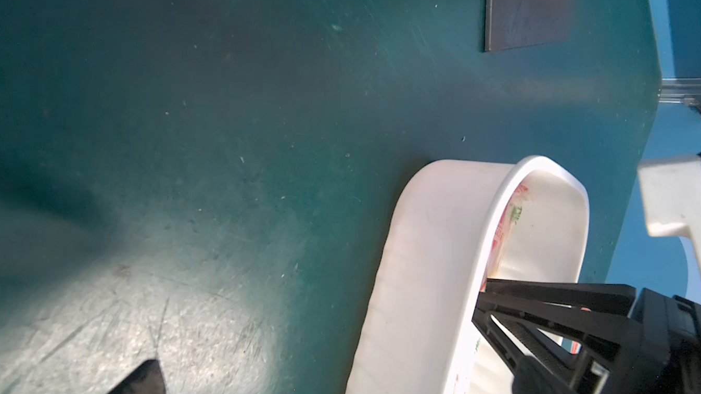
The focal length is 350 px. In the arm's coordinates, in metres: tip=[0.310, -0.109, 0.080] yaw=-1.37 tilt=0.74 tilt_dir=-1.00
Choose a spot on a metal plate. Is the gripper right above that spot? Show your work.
Metal plate: pixel (522, 3)
Going straight down, the gripper lands at: (238, 255)
Gap right in the picture ≈ 0.221 m
Gap up in the picture ≈ 0.113 m
Picture right, in the arm's axes = (cos(yaw), sin(yaw)) = (cos(-1.37), sin(-1.37)) = (0.199, -0.980)
Picture up, in the arm's axes = (-sin(yaw), cos(yaw)) = (0.980, 0.199)
Move = gap right × picture right + gap up × picture up = 0.221 × (0.199, -0.980) + 0.113 × (0.980, 0.199) = (0.155, -0.194) m
New position = tip + move = (0.310, -0.109) + (0.155, -0.194) = (0.465, -0.303) m
Distance to move = √(0.155² + (-0.194)²) = 0.248 m
Lined up (within 0.02 m)? 0.248 ≥ 0.02, so no
